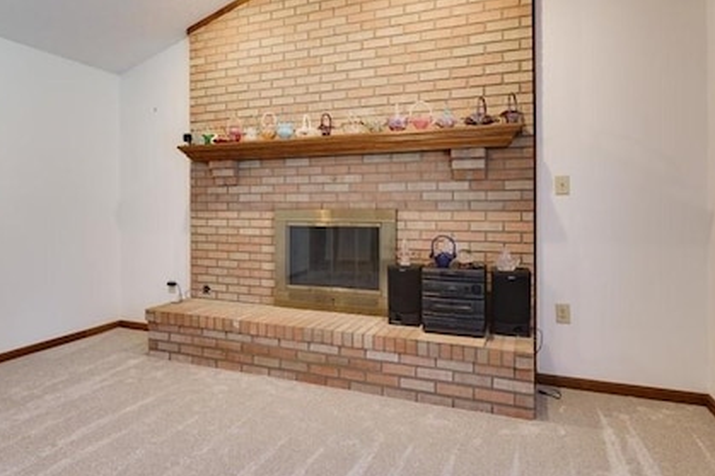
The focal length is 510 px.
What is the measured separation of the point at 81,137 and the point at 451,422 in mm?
3449

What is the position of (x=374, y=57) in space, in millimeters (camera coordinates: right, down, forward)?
(107, -1247, 3431)

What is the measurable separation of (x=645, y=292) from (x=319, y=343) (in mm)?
1887

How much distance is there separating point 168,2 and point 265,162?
4.39ft

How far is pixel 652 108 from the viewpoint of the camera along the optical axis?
117 inches

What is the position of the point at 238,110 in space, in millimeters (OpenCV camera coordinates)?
(-936, -998, 3809)

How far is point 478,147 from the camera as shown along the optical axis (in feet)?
10.1

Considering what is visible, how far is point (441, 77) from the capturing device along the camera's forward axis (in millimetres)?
3290

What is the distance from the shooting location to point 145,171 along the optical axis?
13.7 feet

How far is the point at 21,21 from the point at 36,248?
1.61 m

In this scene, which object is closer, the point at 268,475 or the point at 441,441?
the point at 268,475

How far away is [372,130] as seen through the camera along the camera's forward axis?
3344mm

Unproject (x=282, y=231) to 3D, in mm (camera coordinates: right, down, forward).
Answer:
(-569, -58, 3738)

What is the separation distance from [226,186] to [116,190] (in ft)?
3.82

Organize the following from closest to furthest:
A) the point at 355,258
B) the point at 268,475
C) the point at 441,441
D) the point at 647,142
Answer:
1. the point at 268,475
2. the point at 441,441
3. the point at 647,142
4. the point at 355,258

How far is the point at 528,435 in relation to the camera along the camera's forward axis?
258 centimetres

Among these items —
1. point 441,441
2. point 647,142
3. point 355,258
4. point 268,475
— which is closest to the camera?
point 268,475

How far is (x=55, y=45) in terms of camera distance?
349cm

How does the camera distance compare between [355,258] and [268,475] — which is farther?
[355,258]

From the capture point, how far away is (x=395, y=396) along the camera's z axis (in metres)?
3.00

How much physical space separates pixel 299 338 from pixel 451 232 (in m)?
1.17

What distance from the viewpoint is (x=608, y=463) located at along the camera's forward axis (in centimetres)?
235
